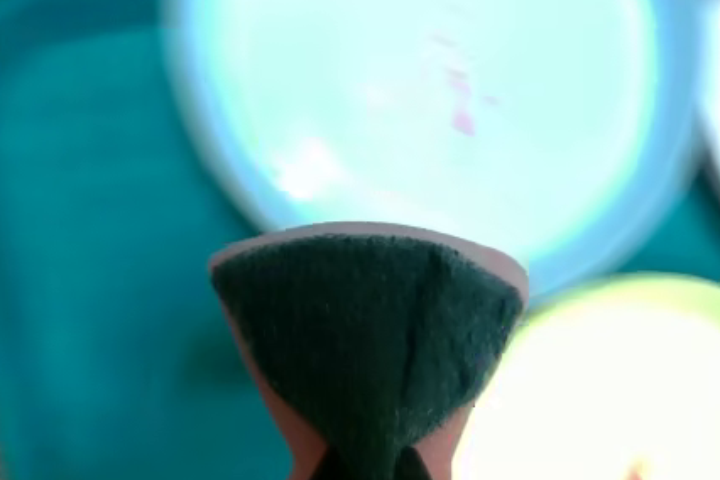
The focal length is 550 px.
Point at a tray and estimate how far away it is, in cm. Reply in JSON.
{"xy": [83, 218], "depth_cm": 18.4}
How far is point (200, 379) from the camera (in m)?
0.19
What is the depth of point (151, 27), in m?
0.19
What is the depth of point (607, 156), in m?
0.21
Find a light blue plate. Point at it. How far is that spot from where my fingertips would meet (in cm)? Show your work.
Where the fingertips would meet: pixel (361, 474), depth ≈ 9.5 cm
Light blue plate: pixel (458, 103), depth ≈ 19.9 cm
Forward = object depth - fingertip depth = 19.9 - 9.5 = 10.4 cm
Right of the fingertips ≈ 3.4 cm
Down from the fingertips ≈ -9.8 cm
Distance = √(forward² + right² + down²) = √(10.4² + 3.4² + (-9.8)²) = 14.7 cm
